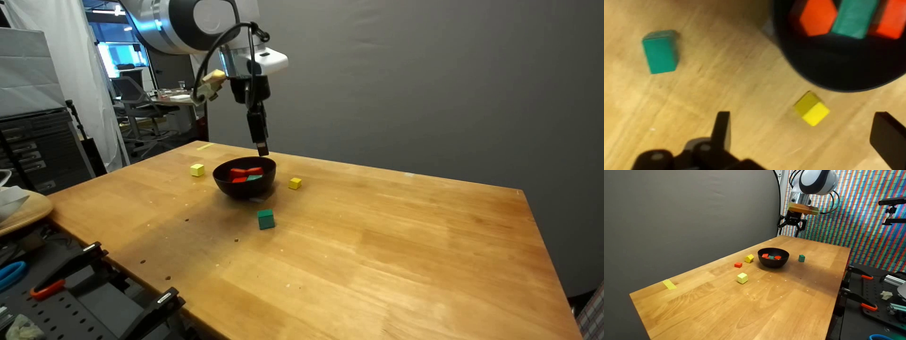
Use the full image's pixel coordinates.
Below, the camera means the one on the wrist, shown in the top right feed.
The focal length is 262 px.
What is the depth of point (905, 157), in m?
0.128
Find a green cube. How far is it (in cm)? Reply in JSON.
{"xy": [660, 53], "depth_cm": 23.8}
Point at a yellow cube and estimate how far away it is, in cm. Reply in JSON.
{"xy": [812, 110], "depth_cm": 31.0}
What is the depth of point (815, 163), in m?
0.373
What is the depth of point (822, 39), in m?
0.282
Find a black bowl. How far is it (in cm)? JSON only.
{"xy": [848, 69], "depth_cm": 26.4}
